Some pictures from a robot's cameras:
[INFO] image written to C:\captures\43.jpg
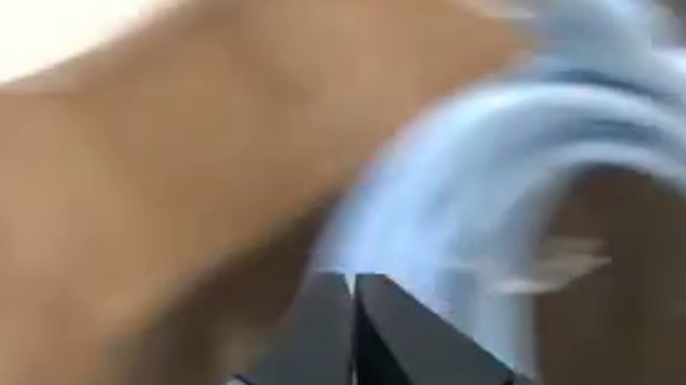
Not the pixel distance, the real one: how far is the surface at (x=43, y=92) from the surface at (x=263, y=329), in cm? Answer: approx 9.4cm
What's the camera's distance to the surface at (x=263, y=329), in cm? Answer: Depth: 23.7cm.
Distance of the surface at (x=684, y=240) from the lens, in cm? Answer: About 26.1cm from the camera.
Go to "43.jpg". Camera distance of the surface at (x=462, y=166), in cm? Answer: 16.8cm or so.
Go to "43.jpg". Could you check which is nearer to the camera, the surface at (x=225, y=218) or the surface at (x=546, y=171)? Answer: The surface at (x=546, y=171) is closer.
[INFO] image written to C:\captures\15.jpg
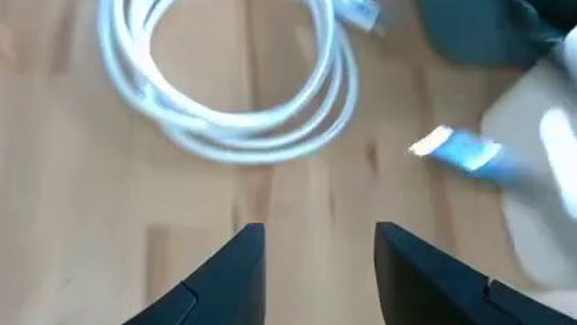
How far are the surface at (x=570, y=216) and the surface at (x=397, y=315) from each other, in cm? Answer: They're about 18.2cm apart.
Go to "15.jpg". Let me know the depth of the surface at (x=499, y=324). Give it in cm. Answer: 6.1cm or so.
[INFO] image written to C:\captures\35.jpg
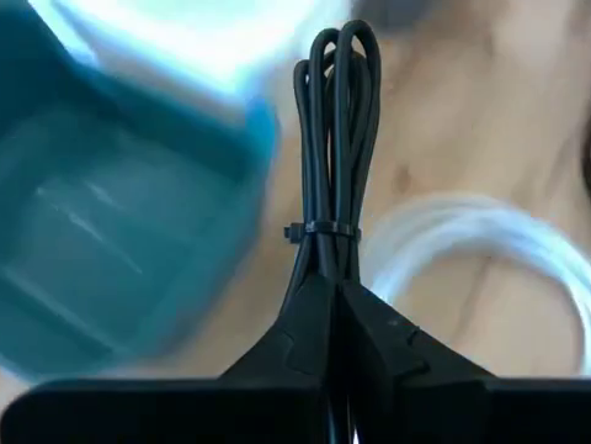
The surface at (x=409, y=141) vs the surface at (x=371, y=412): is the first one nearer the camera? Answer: Nope
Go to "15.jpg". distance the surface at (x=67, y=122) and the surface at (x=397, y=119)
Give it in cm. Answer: About 19.1cm.
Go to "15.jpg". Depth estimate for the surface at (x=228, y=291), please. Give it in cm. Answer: Depth: 7.1cm.
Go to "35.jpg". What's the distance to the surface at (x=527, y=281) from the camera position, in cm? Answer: Somewhere near 23.3cm.
